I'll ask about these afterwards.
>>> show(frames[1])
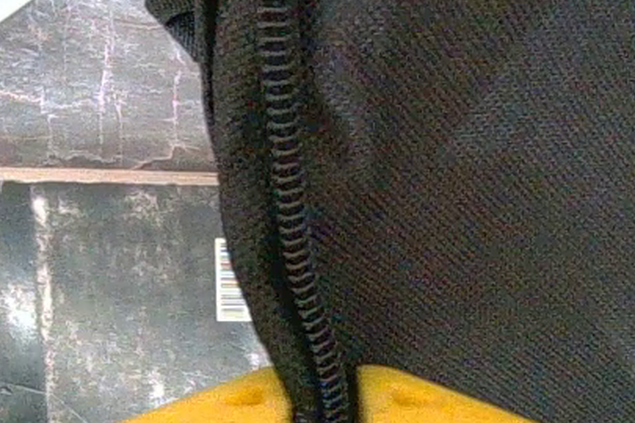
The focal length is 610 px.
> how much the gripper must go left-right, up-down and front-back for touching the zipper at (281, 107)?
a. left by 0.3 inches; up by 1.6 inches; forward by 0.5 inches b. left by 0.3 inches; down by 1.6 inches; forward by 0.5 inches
a
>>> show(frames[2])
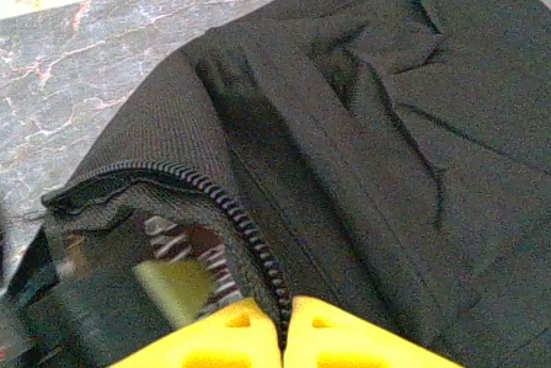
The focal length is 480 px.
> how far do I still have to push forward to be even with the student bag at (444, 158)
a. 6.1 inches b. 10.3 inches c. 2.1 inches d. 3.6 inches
b
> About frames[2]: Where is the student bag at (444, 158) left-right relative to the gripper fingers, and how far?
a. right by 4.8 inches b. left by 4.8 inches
a
